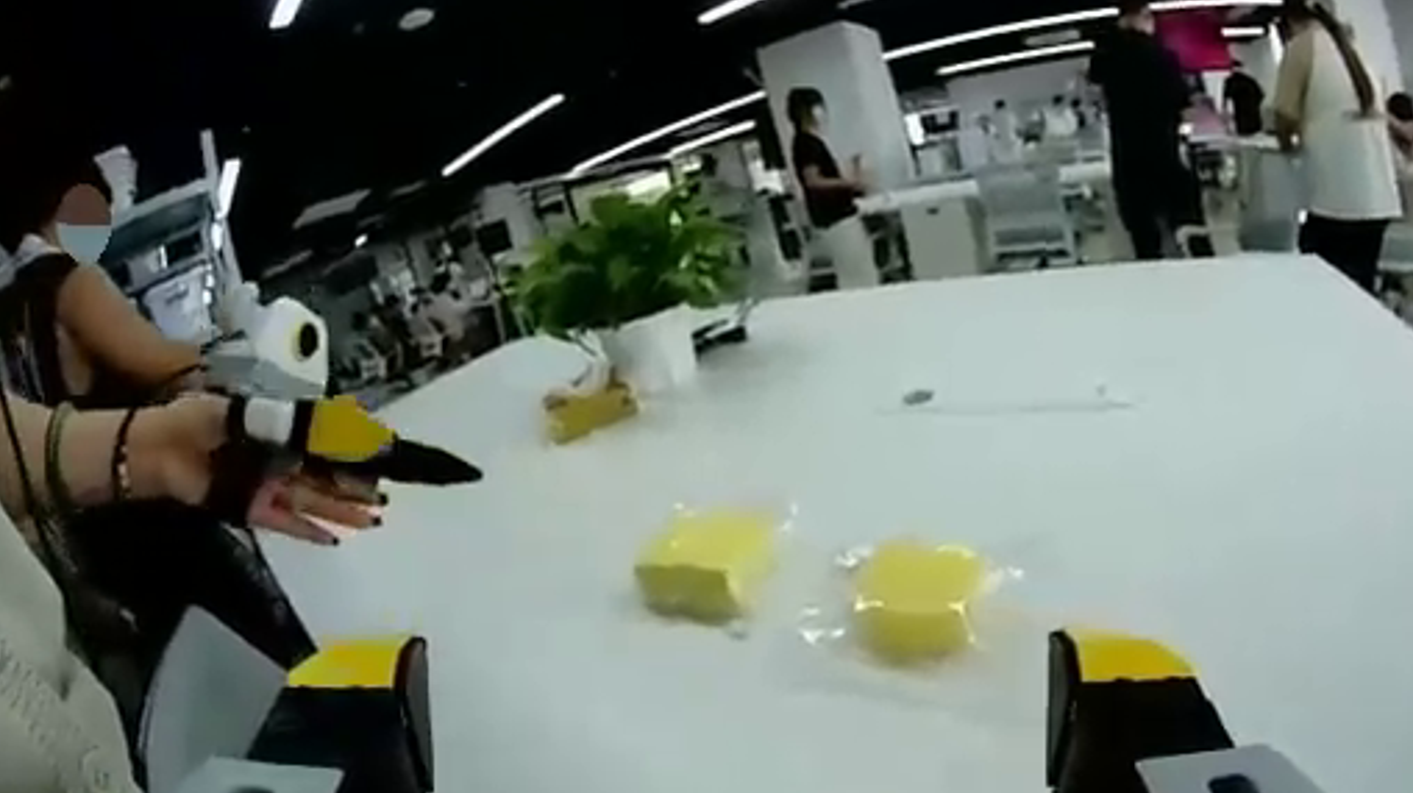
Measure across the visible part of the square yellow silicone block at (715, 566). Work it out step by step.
Real size ≈ 9.9 cm
Opposite edges: (635, 566), (769, 566)
Apparent size = 769 − 635 = 134 px
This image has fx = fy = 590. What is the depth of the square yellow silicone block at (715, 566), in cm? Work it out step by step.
Depth = focal length × real size ÷ apparent size = 590 × 9.9 ÷ 134 = 43.6 cm
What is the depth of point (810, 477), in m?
0.55
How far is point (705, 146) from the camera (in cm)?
540.6
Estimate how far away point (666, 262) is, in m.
0.86
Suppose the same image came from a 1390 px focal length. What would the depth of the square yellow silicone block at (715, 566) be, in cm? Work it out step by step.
Depth = focal length × real size ÷ apparent size = 1390 × 9.9 ÷ 134 = 102.7 cm
